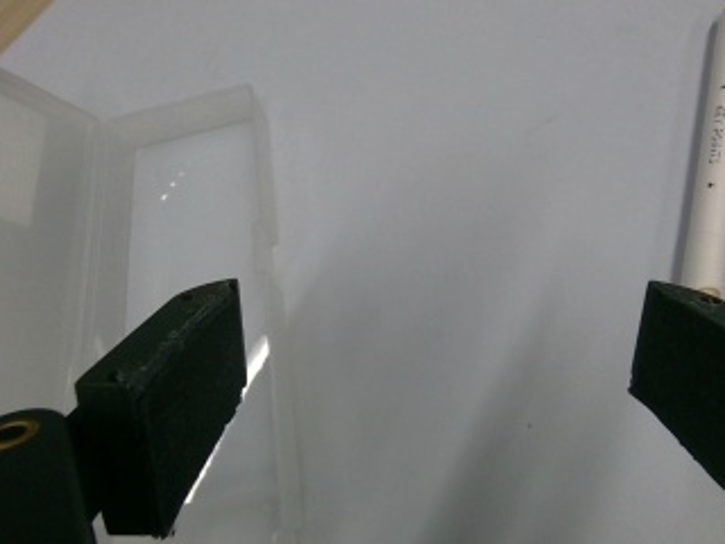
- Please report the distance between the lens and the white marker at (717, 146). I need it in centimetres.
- 17.6cm
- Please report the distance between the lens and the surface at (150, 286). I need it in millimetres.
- 218mm
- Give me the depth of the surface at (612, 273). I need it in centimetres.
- 17.7cm
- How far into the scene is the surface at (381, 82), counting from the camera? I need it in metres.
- 0.237m
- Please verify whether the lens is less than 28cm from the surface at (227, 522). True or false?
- true
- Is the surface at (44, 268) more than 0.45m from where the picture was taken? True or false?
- false
